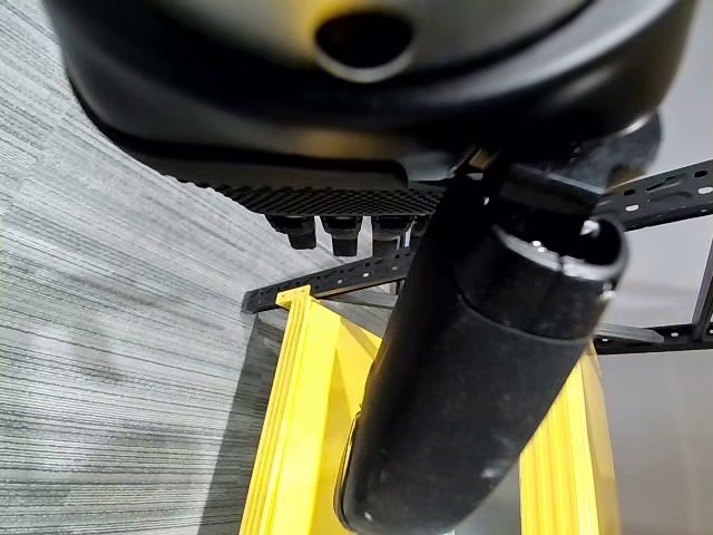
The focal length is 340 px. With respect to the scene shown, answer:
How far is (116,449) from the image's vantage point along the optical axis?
498 millimetres

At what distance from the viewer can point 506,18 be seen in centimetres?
3.9

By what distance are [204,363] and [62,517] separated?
0.266m

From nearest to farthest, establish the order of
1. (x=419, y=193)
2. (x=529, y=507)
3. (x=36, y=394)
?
(x=419, y=193)
(x=529, y=507)
(x=36, y=394)

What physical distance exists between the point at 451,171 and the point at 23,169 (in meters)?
0.659

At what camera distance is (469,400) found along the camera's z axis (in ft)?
0.230

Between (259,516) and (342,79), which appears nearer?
(342,79)

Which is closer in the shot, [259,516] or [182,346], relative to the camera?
[259,516]

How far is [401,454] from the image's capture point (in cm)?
8.1

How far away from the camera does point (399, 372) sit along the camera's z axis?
76 mm

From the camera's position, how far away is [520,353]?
0.063 metres

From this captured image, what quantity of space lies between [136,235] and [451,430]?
2.113ft

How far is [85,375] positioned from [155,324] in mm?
114

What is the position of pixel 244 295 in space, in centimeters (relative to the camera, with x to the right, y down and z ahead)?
(-26.5, 3.1, 69.3)

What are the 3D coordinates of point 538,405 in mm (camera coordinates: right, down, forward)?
(35, 26, 70)

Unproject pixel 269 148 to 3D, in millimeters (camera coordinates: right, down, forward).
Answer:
(-17, -22, 56)

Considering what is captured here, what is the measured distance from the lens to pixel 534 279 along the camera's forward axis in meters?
0.056

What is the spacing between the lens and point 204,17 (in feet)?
0.132

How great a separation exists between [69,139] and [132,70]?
663mm

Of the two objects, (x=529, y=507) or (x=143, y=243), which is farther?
(x=143, y=243)

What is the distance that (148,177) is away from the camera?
23.15 inches

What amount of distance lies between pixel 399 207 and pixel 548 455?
32.6 cm

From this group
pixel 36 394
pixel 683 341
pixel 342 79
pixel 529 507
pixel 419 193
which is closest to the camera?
pixel 342 79
